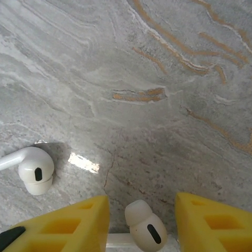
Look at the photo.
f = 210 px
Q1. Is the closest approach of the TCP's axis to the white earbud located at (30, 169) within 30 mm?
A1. no

